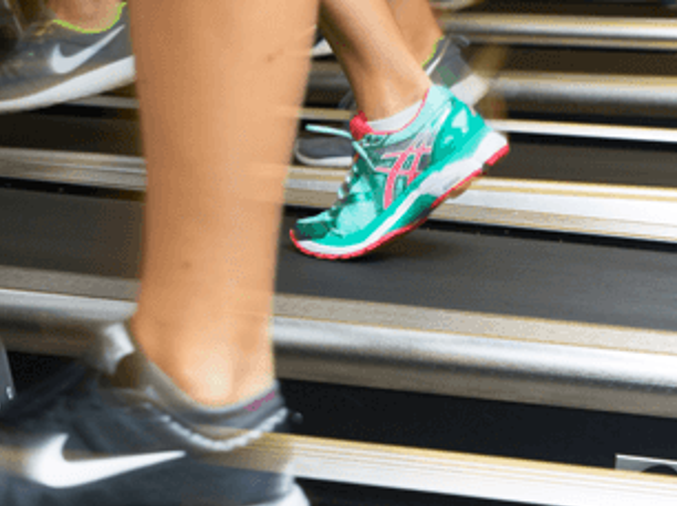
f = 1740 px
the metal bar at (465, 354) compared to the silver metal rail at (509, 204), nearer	The metal bar.
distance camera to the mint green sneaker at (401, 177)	1.63 m.
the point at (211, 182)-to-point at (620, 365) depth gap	0.29 m.
